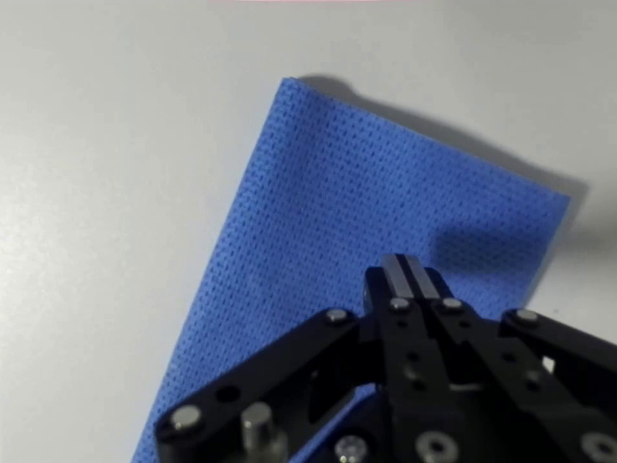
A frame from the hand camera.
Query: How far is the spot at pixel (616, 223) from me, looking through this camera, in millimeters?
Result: 207
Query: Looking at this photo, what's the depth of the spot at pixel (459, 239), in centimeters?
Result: 19.4
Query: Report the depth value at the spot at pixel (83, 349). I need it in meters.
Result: 0.214
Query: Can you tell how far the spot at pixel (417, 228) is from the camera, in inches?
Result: 7.6
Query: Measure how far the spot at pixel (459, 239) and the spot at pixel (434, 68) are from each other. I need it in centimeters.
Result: 7.3
